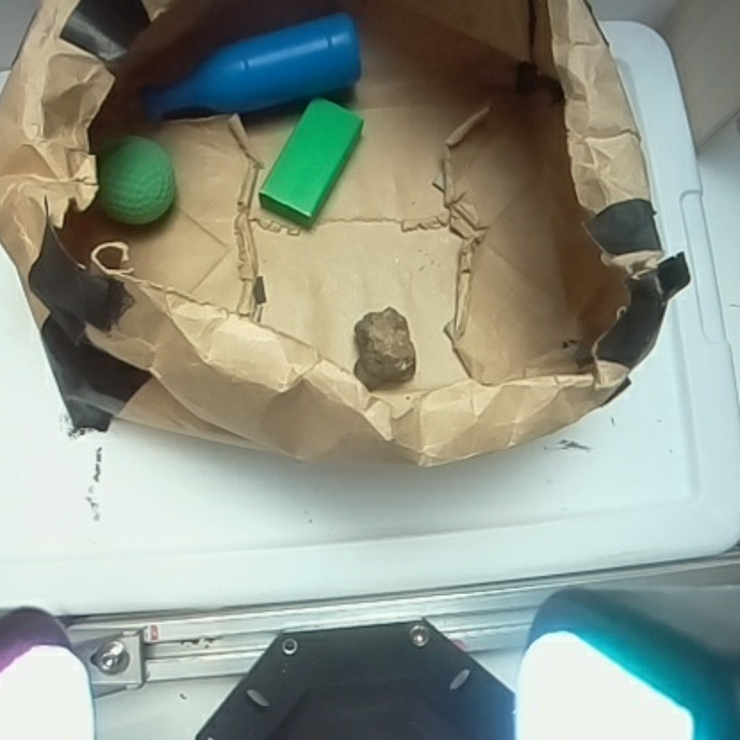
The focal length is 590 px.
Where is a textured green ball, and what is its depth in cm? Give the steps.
Pixel: (136, 180)
Endpoints: (136, 136), (136, 225)
Span in pixels = 225 - 136 = 89 px
True span: about 4.2 cm
Distance = focal length * true span / span in pixels = 590 * 4.2 / 89 = 27.8 cm
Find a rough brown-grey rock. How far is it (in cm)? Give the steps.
Pixel: (384, 346)
Endpoints: (355, 348), (414, 348)
Span in pixels = 414 - 355 = 59 px
True span: about 2.8 cm
Distance = focal length * true span / span in pixels = 590 * 2.8 / 59 = 28.0 cm
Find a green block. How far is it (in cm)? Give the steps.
Pixel: (311, 159)
Endpoints: (285, 146), (338, 175)
Span in pixels = sqrt((338 - 285)^2 + (175 - 146)^2) = 60 px
True span: about 3.1 cm
Distance = focal length * true span / span in pixels = 590 * 3.1 / 60 = 30.5 cm
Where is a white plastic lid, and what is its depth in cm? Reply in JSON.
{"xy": [334, 519], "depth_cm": 28.9}
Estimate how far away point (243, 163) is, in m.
0.309
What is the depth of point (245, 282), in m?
0.302
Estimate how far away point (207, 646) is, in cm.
28.7
